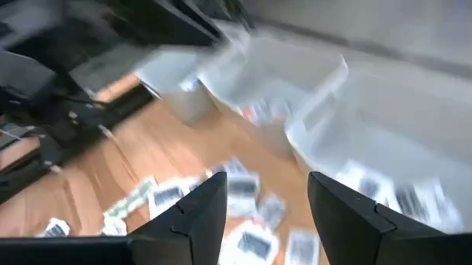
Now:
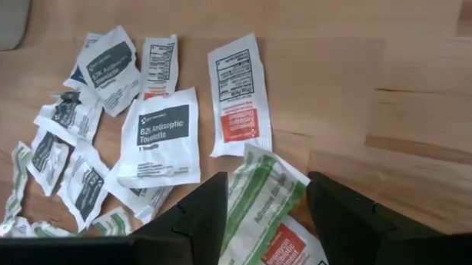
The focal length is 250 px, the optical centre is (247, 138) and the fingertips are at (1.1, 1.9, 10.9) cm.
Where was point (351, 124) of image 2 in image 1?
out of view
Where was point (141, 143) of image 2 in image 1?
[239, 247]
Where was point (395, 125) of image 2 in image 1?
out of view
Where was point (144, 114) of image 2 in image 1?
[248, 232]
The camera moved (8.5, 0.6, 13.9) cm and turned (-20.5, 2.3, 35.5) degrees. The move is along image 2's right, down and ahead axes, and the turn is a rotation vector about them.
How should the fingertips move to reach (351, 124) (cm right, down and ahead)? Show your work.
Same point in image 1: out of view, so can't triangulate
Depth ≈ 10.5 cm
Right of the camera = (x − centre x) × depth ÷ focal length = (351 − 247) × 10.5 ÷ 250 = 4.4 cm
Down from the camera = (y − centre y) × depth ÷ focal length = (124 − 138) × 10.5 ÷ 250 = -0.6 cm
Offset = (right, down, depth) − fingertips = (4.4, -0.6, 10.5) − (1.1, 1.9, 10.9) = (3.3, -2.5, -0.4) cm
Is that point where the fingertips would close? no
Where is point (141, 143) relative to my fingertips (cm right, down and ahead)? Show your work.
Same point in image 1: (239, 247)
Lens distortion: small
With the camera's turn undone = (239, 247) rotated by (20.5, -2.3, -35.5) degrees = (264, 145)
Parallax in x = 264 − 141 = 123 px
Pixels from centre = 264 − 247 = 17 px
Depth = (focal length × move right − pixels from centre × move ahead) ÷ parallax = (250 × 8.5 − 17 × 13.9) ÷ 123 = (2125 − 236.3) ÷ 123 = 1888.7 ÷ 123 = 15.4 cm
Right of the camera = (x − centre x) × depth ÷ focal length = (141 − 247) × 15.4 ÷ 250 = -6.5 cm
Down from the camera = (y − centre y) × depth ÷ focal length = (143 − 138) × 15.4 ÷ 250 = 0.3 cm
Offset = (right, down, depth) − fingertips = (-6.5, 0.3, 15.4) − (1.1, 1.9, 10.9) = (-7.6, -1.6, 4.5) cm
Is that point where the fingertips would close? no
